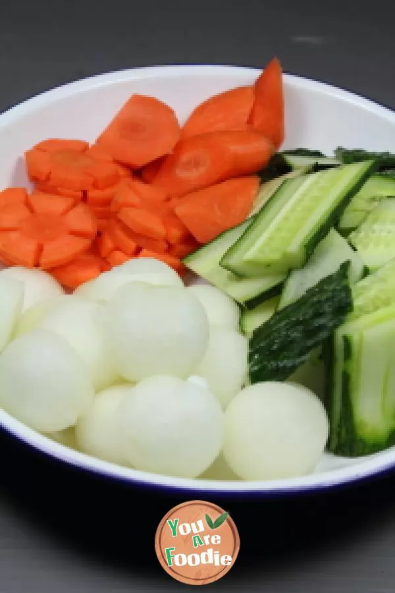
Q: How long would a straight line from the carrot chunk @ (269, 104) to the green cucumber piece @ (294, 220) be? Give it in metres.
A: 0.069
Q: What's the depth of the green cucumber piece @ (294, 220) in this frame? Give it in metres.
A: 0.293
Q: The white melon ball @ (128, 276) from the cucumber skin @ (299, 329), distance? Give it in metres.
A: 0.050
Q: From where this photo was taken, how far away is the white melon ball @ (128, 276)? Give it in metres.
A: 0.283
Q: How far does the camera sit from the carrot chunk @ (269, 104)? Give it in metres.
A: 0.348
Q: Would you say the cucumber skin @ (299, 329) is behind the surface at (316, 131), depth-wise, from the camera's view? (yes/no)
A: No.
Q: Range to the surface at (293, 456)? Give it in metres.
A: 0.252
